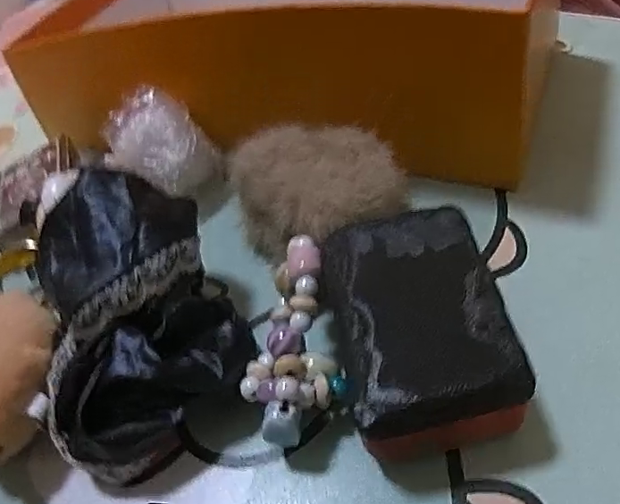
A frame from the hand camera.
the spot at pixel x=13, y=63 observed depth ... 23.3 cm.
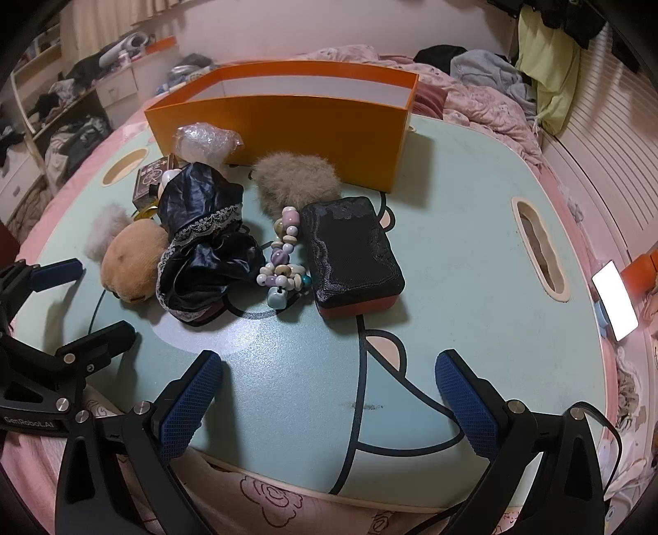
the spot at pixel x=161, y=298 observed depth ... 10.8 cm.
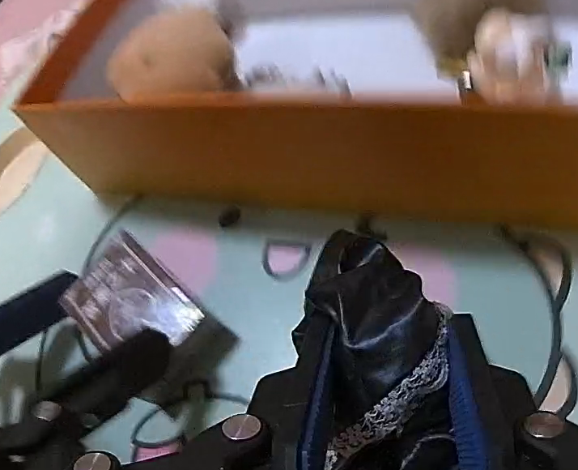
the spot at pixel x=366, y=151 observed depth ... 14.7 cm.
